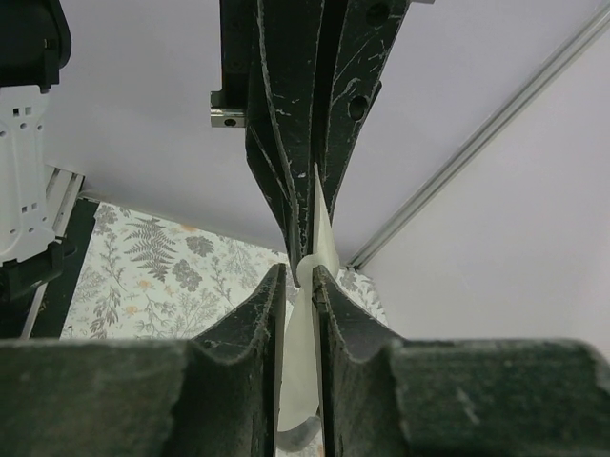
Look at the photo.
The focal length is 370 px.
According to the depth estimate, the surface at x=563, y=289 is 645 mm from the camera.
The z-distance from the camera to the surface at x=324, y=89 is 139 mm.
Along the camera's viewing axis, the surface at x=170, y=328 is 619 mm out.
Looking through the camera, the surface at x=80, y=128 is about 664 mm away.
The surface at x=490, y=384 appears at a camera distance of 32 mm.
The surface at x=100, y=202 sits 721 mm from the camera.
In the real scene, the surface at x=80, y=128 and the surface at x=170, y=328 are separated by 394 mm, point to point.
